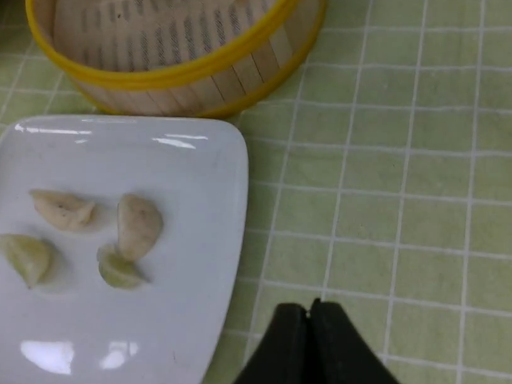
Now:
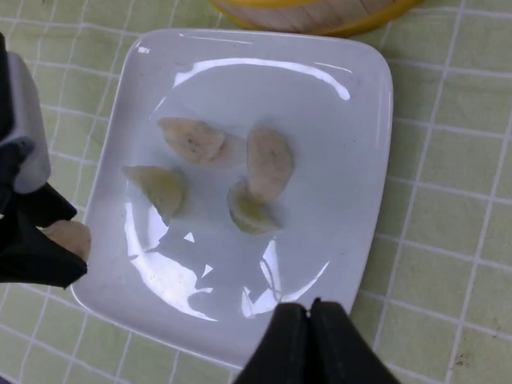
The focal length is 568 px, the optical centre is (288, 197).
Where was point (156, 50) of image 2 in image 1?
[31, 134]
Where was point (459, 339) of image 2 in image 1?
hidden
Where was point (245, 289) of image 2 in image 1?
[113, 342]
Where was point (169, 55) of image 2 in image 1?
[44, 138]
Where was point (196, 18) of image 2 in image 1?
[71, 111]
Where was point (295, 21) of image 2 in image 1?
[163, 105]
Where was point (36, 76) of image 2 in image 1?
out of view
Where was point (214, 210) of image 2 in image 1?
[82, 272]
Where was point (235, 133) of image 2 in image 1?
[105, 202]
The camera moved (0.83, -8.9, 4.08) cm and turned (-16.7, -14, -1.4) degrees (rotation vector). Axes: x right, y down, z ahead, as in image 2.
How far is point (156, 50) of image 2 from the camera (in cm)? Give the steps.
Same point in image 1: (31, 134)
Lens distortion: small
With the camera's turn undone = (31, 134) rotated by (16.7, 14, 1.4) degrees = (176, -38)
Shift in y = -38 - 50 = -88 px
Pixels from centre = -38 - 197 = -235 px
Depth = (focal length · move down - pixels from centre · move ahead) / shift = (568 · (-8.9) - (-235) · 4.08) / (-88) = (-5055.2 - (-958.8)) / (-88) = -4096.4 / (-88) = 46.5 cm
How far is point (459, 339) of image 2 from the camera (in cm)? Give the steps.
Same point in image 1: hidden, so can't triangulate
Depth by eye ≈ 34.9 cm
